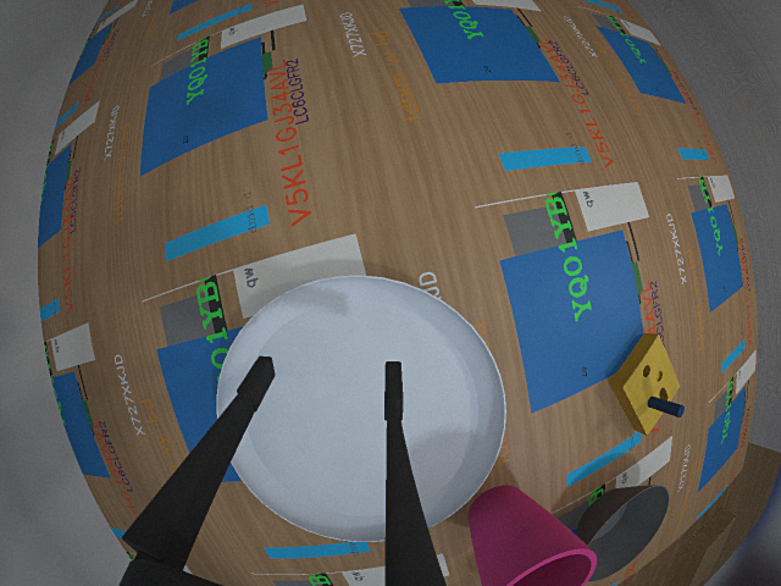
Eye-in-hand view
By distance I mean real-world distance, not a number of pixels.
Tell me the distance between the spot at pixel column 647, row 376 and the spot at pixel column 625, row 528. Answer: about 212 mm
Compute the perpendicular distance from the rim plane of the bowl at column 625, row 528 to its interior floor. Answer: about 50 mm
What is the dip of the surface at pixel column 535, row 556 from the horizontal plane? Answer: about 89°
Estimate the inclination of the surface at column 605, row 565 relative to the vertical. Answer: about 27°
